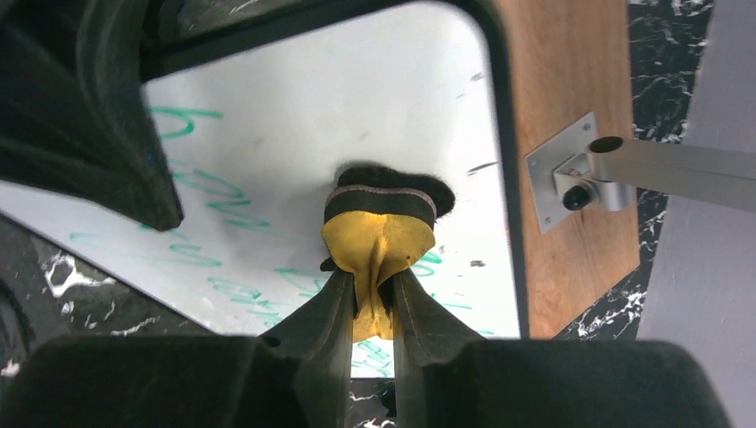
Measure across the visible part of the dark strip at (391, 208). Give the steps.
Physical size ≈ 3.4 cm
Edge pixels: (327, 204), (433, 212)
Size in the image = sqrt((433 - 327)^2 + (212 - 204)^2) = 106 px
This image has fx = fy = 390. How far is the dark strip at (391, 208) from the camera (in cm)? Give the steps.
Depth = focal length * physical size / size in the image = 390 * 3.4 / 106 = 12.5 cm
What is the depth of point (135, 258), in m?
0.19
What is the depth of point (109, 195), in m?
0.13
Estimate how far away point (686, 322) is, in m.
0.58
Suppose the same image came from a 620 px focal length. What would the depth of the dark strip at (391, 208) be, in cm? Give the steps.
Depth = focal length * physical size / size in the image = 620 * 3.4 / 106 = 19.9 cm
